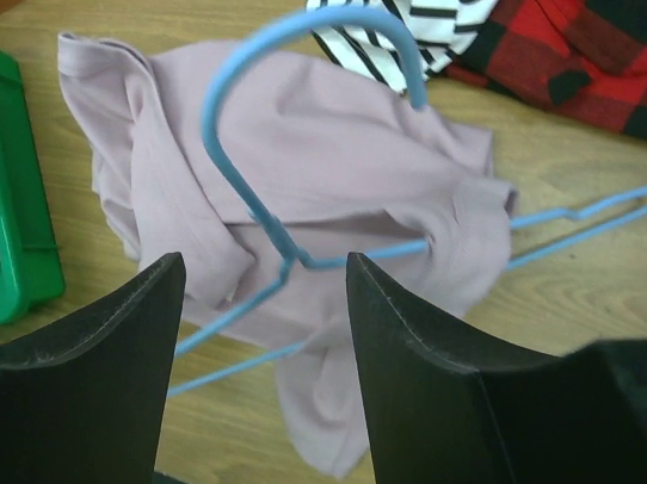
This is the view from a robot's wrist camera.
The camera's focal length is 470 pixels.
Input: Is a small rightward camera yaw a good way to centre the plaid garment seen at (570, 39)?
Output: yes
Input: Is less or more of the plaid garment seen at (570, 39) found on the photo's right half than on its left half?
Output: more
